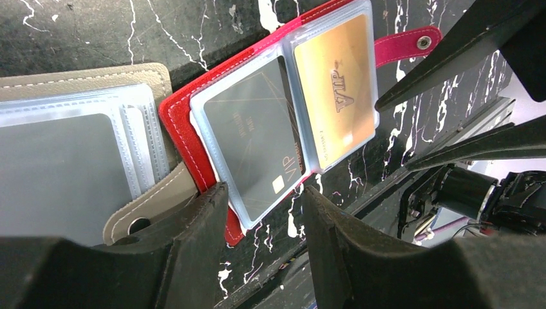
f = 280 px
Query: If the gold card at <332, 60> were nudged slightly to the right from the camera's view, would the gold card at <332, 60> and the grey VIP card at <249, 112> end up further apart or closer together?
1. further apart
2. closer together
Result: 1. further apart
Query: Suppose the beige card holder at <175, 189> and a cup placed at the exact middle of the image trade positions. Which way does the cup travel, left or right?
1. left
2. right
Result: 1. left
